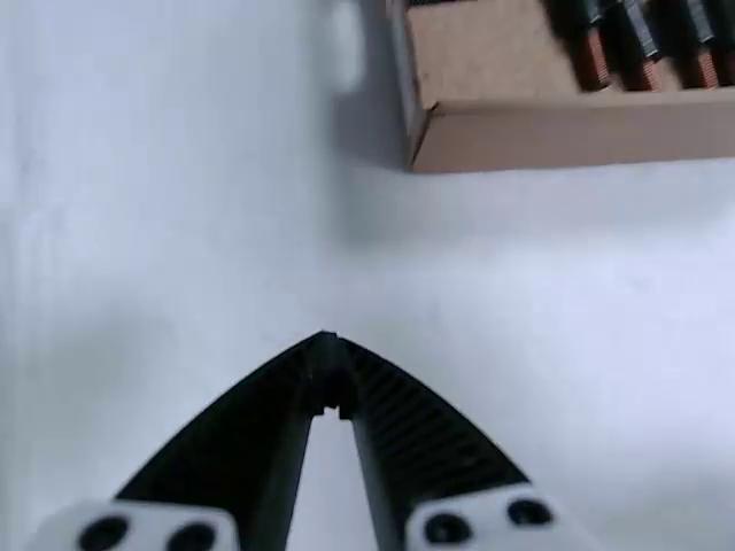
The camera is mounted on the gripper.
depth from camera for pixel [523, 517]
(Unit: centimeters)

7.8

depth from camera for pixel [61, 232]
(Unit: centimeters)

24.1

depth from camera for pixel [706, 462]
(Unit: centimeters)

22.8

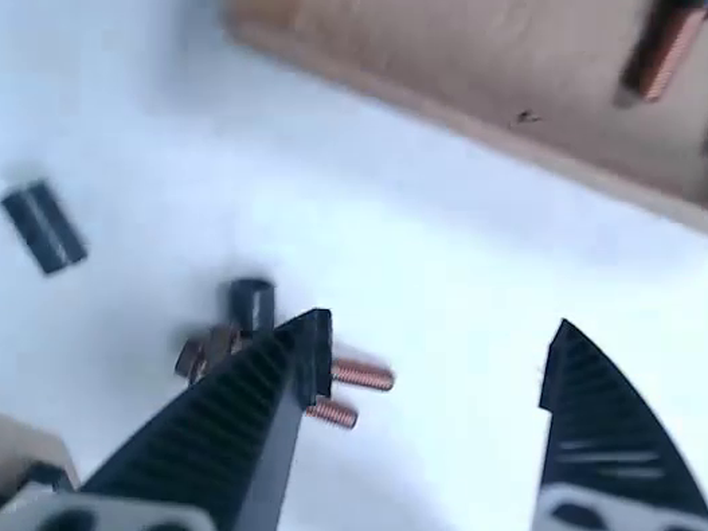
depth from camera for pixel [133, 249]
(Unit: centimeters)

23.0

depth from camera for pixel [650, 426]
(Unit: centimeters)

9.5

depth from camera for pixel [45, 215]
(Unit: centimeters)

22.4

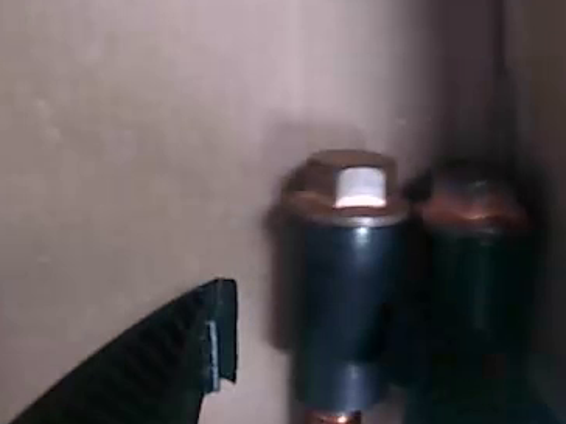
depth from camera for pixel [134, 239]
(Unit: centimeters)

13.4

depth from camera for the black sleeve at [344, 297]
(Unit: centimeters)

12.6

depth from camera for pixel [347, 272]
(Unit: centimeters)

12.4

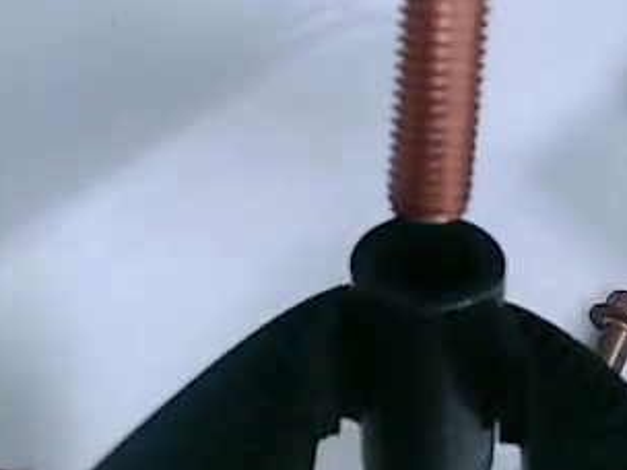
depth from camera for the sleeve at [425, 316]
(Unit: centimeters)

10.8

depth from camera for pixel [293, 452]
(Unit: centimeters)

10.2

depth from camera for pixel [300, 462]
(Unit: centimeters)

10.3

